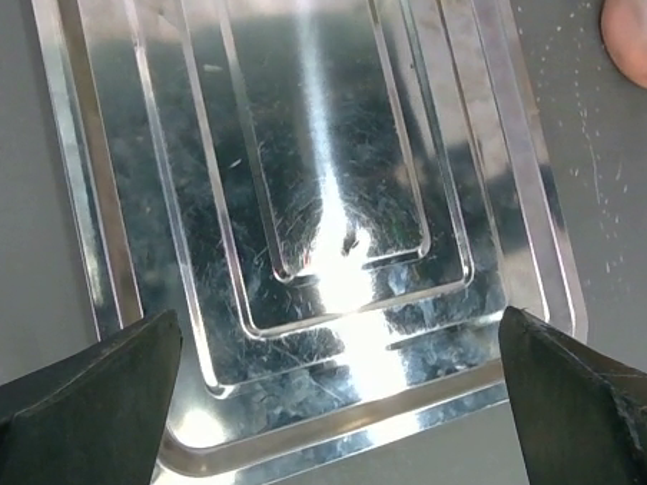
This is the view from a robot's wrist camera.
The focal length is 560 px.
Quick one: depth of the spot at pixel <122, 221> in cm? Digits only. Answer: 25.6
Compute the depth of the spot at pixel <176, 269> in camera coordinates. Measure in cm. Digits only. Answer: 26.2
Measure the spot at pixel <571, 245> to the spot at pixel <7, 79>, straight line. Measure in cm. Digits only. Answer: 31.6
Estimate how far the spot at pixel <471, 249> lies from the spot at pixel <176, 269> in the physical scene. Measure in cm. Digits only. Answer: 16.1
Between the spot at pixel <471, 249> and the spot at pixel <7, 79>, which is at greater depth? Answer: spot at pixel <471, 249>
